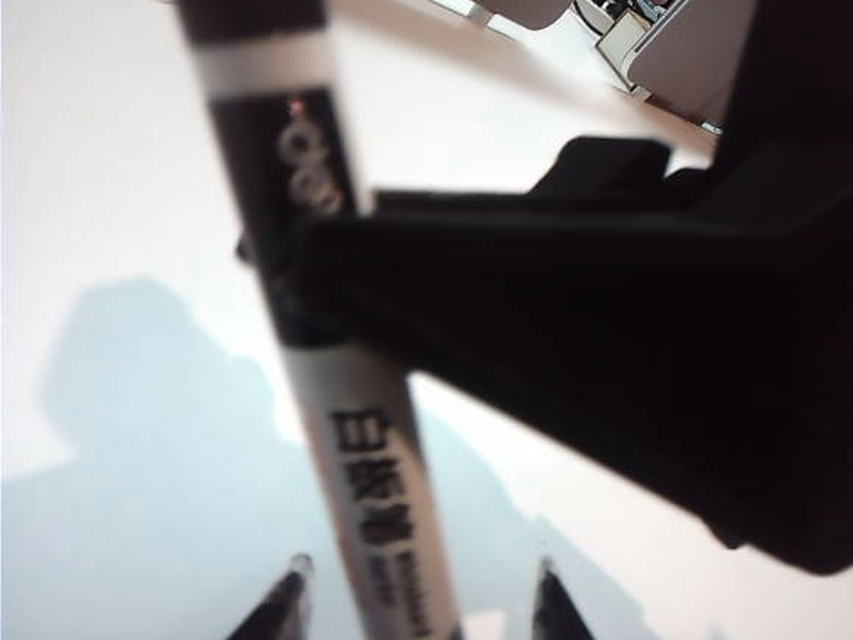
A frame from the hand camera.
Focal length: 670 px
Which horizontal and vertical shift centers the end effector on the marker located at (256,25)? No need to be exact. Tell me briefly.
Correction is 1 centimetre to the left and 7 centimetres up.
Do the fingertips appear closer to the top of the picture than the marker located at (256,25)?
No.
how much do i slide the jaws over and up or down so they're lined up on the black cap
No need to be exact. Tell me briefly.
Slide 1 centimetre to the left and 7 centimetres up.
